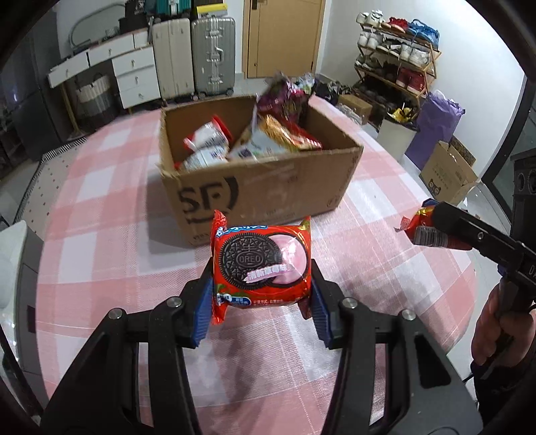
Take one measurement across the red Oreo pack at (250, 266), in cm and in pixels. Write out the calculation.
Real size: about 4.8 cm
Endpoints: (212, 267), (310, 265)
Size in pixels = sqrt((310 - 212)^2 + (267 - 265)^2) = 98 px
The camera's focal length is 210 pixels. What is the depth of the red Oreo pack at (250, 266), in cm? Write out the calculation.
Depth = focal length * real size / size in pixels = 210 * 4.8 / 98 = 10.3 cm
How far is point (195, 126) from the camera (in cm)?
28.4
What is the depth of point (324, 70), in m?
2.383
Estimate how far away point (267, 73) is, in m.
2.283
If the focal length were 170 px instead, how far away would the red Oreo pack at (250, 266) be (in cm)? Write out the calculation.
Depth = focal length * real size / size in pixels = 170 * 4.8 / 98 = 8.3 cm
